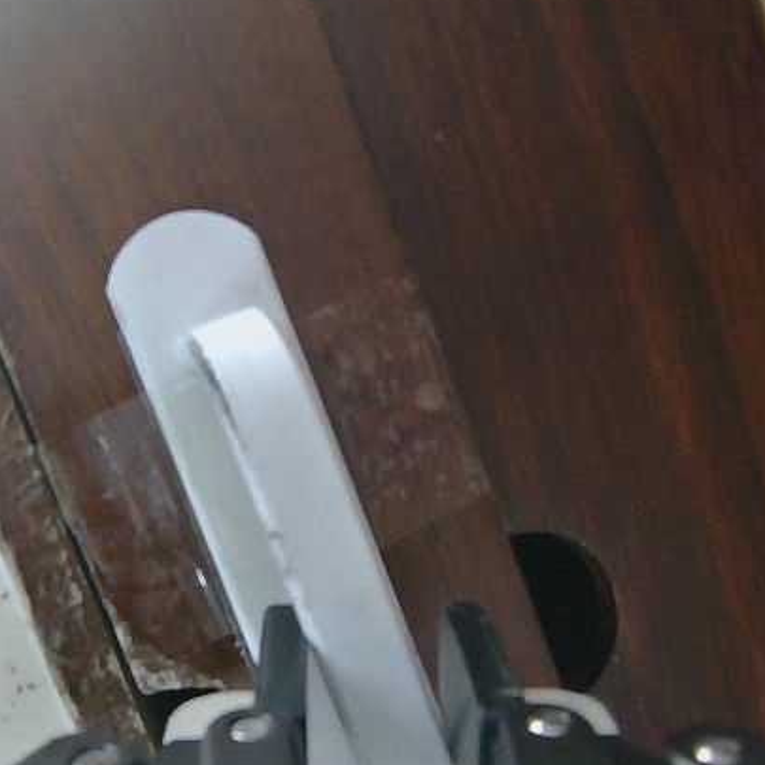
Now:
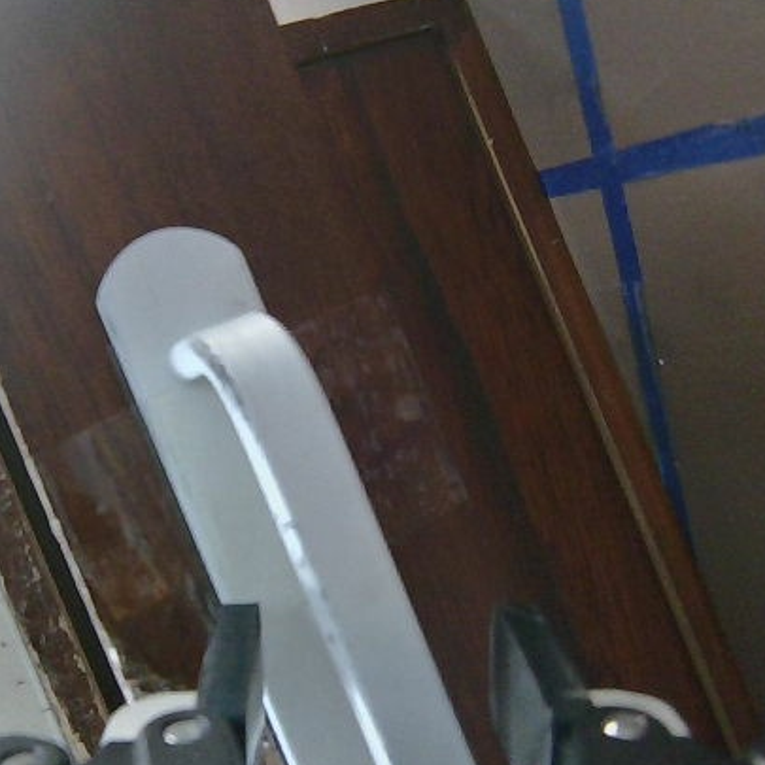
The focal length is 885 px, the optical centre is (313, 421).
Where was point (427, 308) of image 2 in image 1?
[650, 216]
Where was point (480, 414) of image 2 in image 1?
[716, 375]
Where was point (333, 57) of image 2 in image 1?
out of view
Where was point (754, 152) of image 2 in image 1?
out of view
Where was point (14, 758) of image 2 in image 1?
on the gripper
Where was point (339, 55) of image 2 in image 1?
out of view
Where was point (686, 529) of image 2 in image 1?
out of view
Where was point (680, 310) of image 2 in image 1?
out of view
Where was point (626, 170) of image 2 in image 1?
out of view
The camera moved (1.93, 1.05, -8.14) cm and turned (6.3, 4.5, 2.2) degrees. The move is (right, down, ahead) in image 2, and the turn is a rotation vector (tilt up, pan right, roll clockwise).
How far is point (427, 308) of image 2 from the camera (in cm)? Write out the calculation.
Same point in image 1: (650, 216)
Lens distortion: small
With the camera's turn undone = (650, 216) rotated by (-6.3, -4.5, -2.2) degrees = (561, 309)
Shift in x = 561 − 427 = 134 px
Pixels from centre = 561 − 313 = 248 px
Depth = (focal length × move right − pixels from centre × move ahead) ÷ shift = (885 × 1.93 − 248 × (-8.14)) ÷ 134 = (1708.05 − (-2018.72)) ÷ 134 = 3726.77 ÷ 134 = 27.8 cm
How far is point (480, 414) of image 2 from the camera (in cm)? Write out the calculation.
Same point in image 1: (716, 375)
Lens distortion: small
With the camera's turn undone = (716, 375) rotated by (-6.3, -4.5, -2.2) degrees = (634, 459)
Shift in x = 634 − 480 = 154 px
Pixels from centre = 634 − 313 = 321 px
Depth = (focal length × move right − pixels from centre × move ahead) ÷ shift = (885 × 1.93 − 321 × (-8.14)) ÷ 154 = (1708.05 − (-2612.94)) ÷ 154 = 4320.99 ÷ 154 = 28.1 cm
